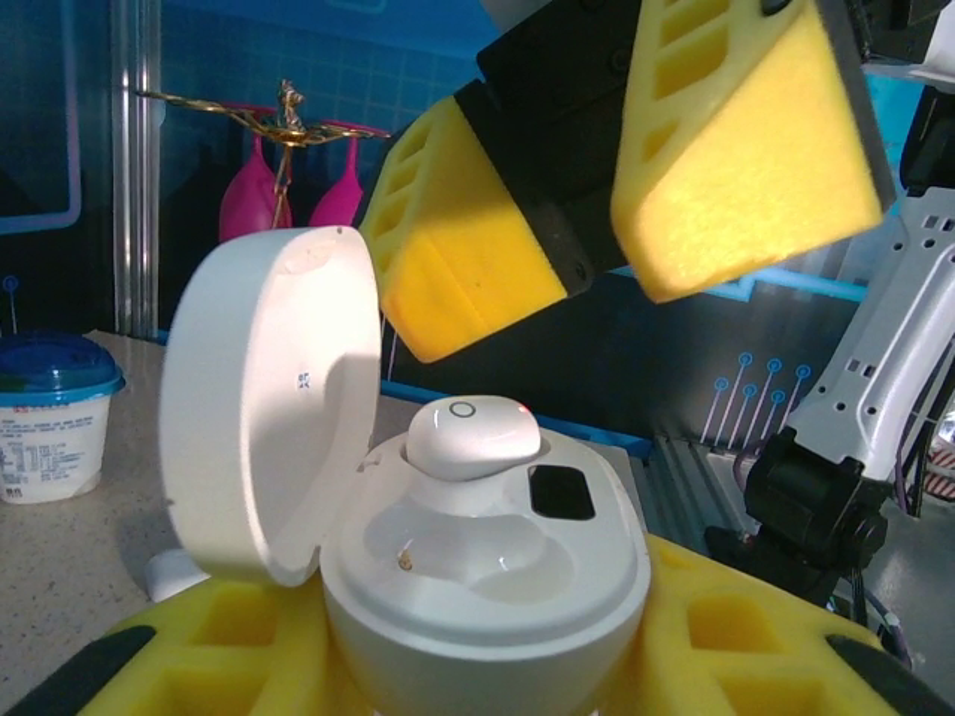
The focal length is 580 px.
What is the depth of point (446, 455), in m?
0.08
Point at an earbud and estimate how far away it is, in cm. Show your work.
Location: (472, 436)
Edges: (407, 443), (539, 432)
Apparent span = sqrt((539 - 407)^2 + (443 - 432)^2) = 132 px
Actual span ≈ 2.0 cm
Depth = focal length * actual span / apparent span = 580 * 2.0 / 132 = 8.8 cm
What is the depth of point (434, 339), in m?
0.11
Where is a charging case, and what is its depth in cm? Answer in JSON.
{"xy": [488, 595], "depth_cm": 6.1}
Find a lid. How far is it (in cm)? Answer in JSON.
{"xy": [287, 394], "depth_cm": 7.1}
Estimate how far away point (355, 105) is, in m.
0.69
